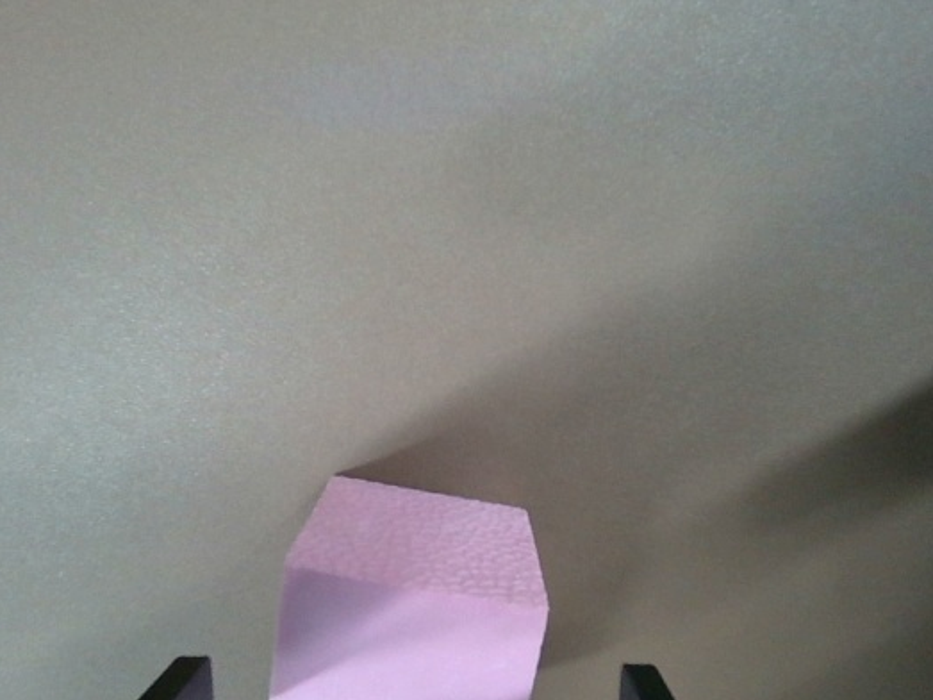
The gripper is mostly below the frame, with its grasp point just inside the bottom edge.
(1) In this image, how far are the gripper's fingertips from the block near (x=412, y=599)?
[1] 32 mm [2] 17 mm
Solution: [1] 32 mm
